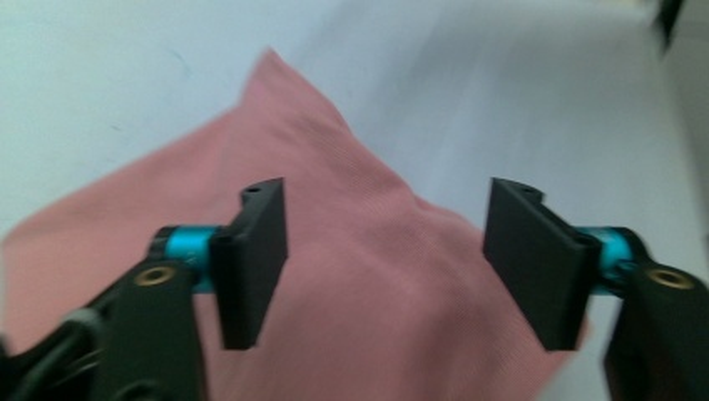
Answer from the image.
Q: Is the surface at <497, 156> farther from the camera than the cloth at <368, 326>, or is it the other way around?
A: the surface at <497, 156>
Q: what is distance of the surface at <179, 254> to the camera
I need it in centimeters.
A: around 8.0 cm
